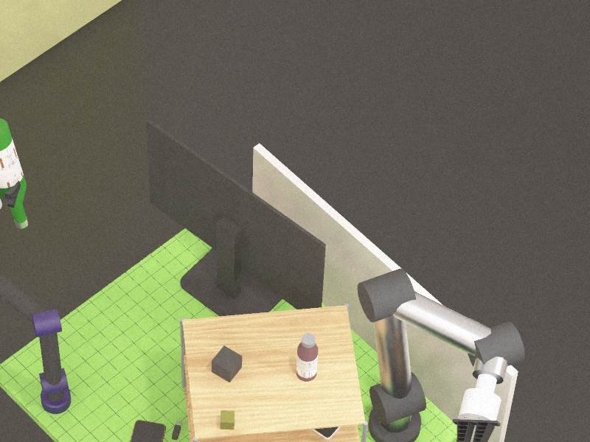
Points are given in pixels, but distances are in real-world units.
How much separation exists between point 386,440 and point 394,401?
0.459ft

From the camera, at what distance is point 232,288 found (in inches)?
216.42

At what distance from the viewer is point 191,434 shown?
5.325 m

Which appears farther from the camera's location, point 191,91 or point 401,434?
point 191,91

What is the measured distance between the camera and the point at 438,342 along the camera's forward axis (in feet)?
18.064

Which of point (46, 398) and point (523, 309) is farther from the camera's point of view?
point (523, 309)

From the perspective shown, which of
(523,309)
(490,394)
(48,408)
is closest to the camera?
(490,394)

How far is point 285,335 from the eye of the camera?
5.145 metres

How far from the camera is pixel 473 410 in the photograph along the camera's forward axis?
4.990 m

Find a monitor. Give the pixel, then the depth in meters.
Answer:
(236, 233), 5.314 meters

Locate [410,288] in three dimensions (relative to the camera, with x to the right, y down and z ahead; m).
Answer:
(0.250, 0.146, 5.030)

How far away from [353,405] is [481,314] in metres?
1.578

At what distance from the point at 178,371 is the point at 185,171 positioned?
47.6cm

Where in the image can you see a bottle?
[307, 358]

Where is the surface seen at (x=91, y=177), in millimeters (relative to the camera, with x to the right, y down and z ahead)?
(-597, -126, 6803)

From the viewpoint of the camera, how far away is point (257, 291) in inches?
218.38

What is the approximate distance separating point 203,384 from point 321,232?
0.721m

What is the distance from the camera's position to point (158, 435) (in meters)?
5.319

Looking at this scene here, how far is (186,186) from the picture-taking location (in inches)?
211.51
